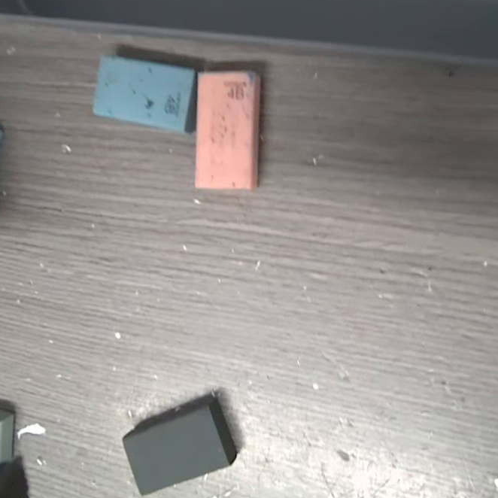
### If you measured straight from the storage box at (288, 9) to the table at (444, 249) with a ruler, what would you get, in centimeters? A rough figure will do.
11 centimeters

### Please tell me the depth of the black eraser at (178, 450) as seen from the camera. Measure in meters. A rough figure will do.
0.21 meters

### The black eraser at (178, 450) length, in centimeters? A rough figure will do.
5 centimeters

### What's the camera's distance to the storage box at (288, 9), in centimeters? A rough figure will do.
20 centimeters

